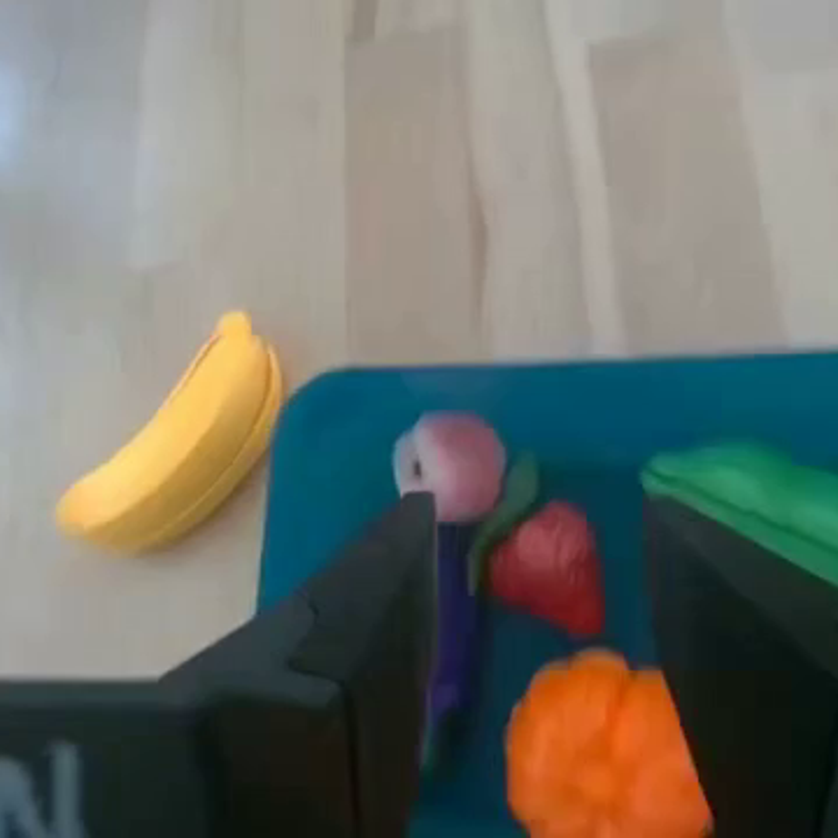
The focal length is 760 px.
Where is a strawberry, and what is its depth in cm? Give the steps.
Location: (545, 559)
Edges: (536, 614), (583, 516)
Size in the image = sqrt((583 - 536)^2 + (614 - 516)^2) = 109 px
Physical size: about 3.0 cm
Depth = focal length * physical size / size in the image = 760 * 3.0 / 109 = 20.9 cm
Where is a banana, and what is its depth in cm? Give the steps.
Location: (159, 487)
Edges: (103, 543), (273, 352)
Size in the image = sqrt((273 - 103)^2 + (543 - 352)^2) = 256 px
Physical size: about 8.5 cm
Depth = focal length * physical size / size in the image = 760 * 8.5 / 256 = 25.2 cm
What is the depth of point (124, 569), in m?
0.268
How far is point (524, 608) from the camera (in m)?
0.213
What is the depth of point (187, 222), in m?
0.298
